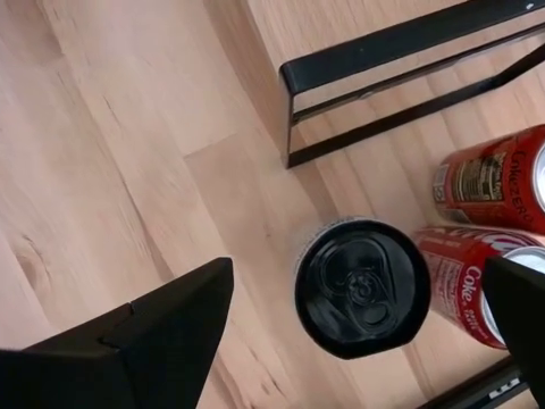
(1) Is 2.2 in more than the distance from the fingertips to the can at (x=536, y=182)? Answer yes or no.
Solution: No
